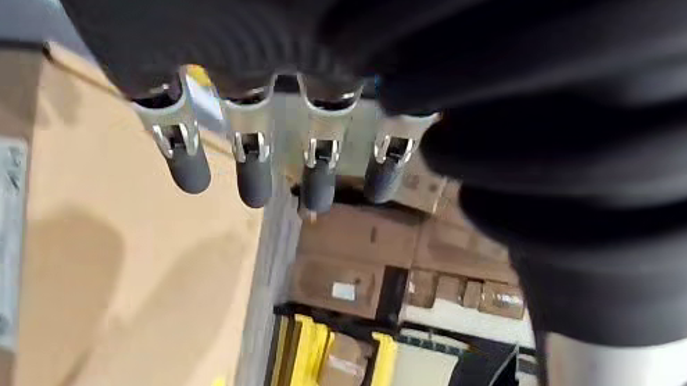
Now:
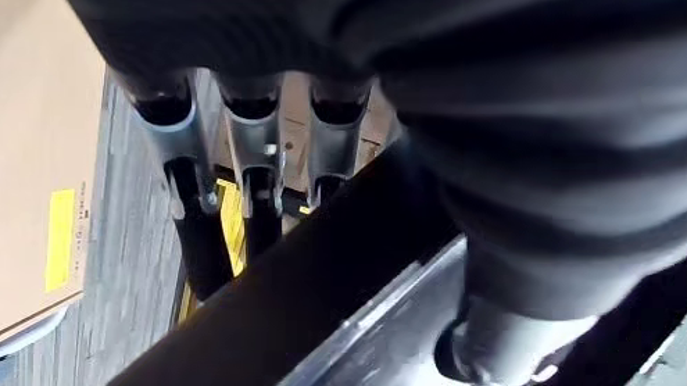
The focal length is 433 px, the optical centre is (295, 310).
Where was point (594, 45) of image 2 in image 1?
on the gripper
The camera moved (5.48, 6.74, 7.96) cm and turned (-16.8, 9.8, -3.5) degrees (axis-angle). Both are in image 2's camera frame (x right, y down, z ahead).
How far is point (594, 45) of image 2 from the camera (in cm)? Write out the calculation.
Match in image 1: it moves with the camera, so can't triangulate
Estimated depth ≈ 4.2 cm
